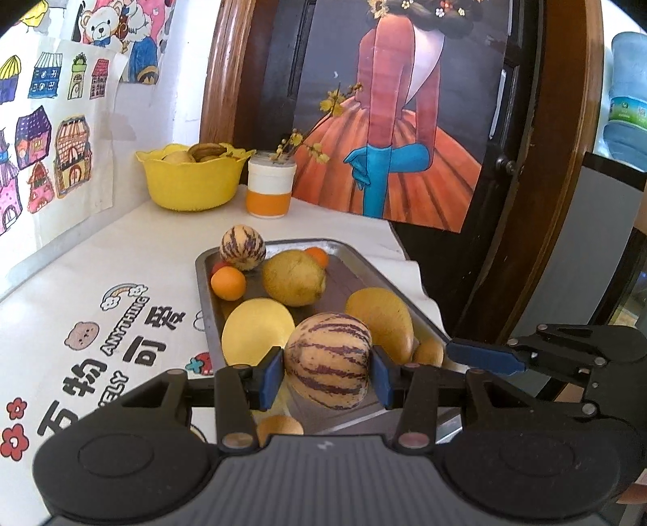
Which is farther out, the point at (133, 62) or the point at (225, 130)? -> point at (225, 130)
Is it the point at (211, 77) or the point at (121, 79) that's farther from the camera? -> point at (211, 77)
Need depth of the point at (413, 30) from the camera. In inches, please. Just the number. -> 23.5
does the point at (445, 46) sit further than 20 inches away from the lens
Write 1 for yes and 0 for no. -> 1
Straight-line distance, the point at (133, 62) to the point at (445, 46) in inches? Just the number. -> 31.3
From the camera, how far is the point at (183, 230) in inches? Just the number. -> 16.1
